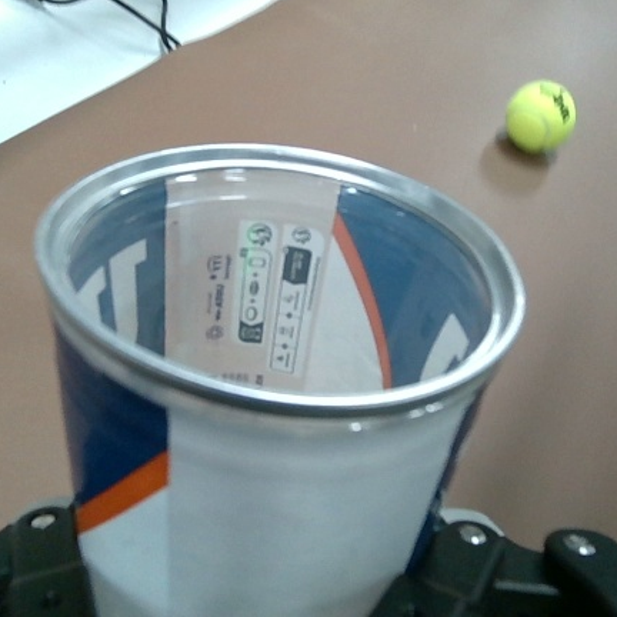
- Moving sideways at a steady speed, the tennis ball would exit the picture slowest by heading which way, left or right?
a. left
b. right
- a.
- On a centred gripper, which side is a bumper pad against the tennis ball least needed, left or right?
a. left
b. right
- a.
